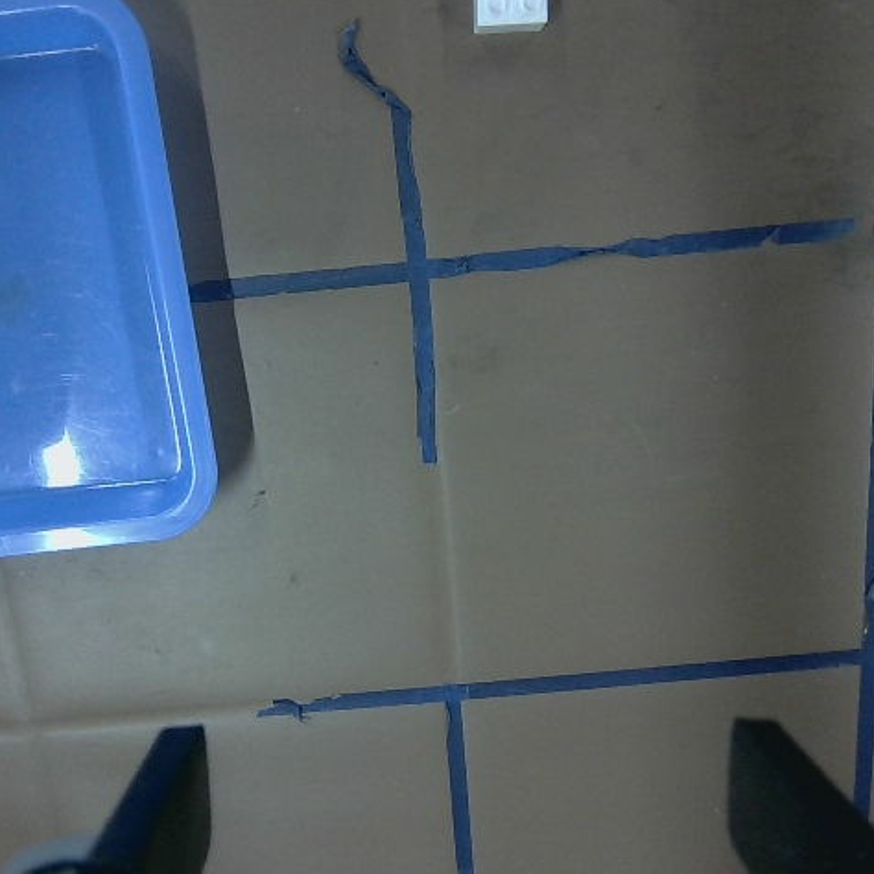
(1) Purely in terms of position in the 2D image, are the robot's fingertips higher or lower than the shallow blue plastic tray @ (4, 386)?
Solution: The robot's fingertips are lower in the 2D image.
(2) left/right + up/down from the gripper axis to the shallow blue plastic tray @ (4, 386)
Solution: Go 22 cm left and 6 cm up.
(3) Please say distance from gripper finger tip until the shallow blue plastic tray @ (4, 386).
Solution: About 37 cm straight-line.
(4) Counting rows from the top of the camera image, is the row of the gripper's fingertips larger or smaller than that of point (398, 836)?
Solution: The row number is smaller for the gripper's fingertips.
